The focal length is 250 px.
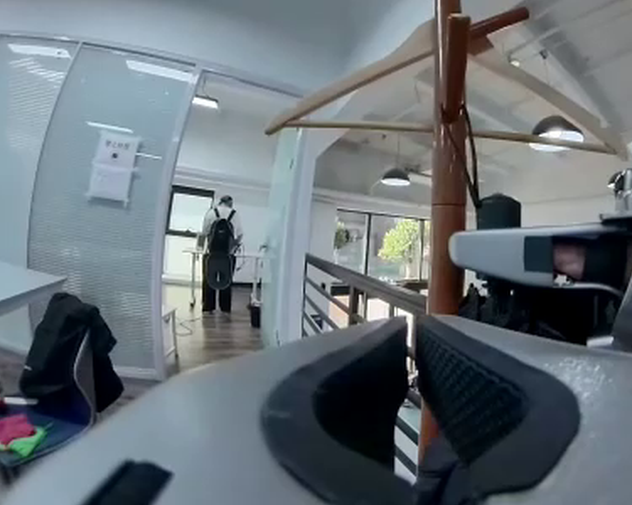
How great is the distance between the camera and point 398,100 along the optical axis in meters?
3.191

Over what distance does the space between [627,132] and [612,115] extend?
2.769ft

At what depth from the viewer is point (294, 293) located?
84.05 inches

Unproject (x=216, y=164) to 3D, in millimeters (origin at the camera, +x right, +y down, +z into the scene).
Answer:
(-1668, -1351, 4101)

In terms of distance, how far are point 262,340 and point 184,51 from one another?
281.0cm

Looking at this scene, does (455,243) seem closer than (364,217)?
Yes

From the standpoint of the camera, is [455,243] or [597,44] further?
[597,44]

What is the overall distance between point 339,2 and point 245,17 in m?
0.936

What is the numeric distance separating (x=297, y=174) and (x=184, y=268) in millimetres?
3414

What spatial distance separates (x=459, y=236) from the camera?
148 millimetres

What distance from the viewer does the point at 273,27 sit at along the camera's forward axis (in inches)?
72.05

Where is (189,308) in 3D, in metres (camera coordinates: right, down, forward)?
(-1.813, 0.829, 3.802)

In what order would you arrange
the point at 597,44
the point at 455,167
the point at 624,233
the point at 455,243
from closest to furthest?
the point at 624,233
the point at 455,243
the point at 455,167
the point at 597,44

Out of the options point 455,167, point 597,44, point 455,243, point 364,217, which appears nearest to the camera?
point 455,243

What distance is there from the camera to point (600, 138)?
13.7 cm

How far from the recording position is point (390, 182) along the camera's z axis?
4.105 metres

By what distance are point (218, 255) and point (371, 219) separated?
324.8 centimetres

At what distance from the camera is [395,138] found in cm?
432.0

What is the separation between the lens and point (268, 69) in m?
1.891

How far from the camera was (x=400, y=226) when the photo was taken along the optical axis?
557.0 centimetres

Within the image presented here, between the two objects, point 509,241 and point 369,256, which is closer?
point 509,241

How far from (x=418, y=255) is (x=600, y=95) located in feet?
16.194

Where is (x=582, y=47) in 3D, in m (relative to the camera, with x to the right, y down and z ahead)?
(2.953, -2.338, 1.222)
